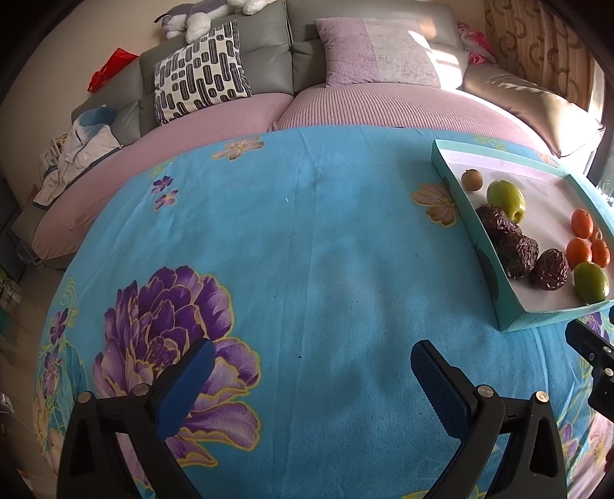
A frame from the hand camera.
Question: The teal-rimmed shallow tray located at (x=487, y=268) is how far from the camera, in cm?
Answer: ~14.2 centimeters

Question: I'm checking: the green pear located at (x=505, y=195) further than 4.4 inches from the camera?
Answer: yes

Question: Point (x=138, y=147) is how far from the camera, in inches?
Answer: ~21.6 inches

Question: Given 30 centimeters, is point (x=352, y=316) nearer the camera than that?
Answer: yes

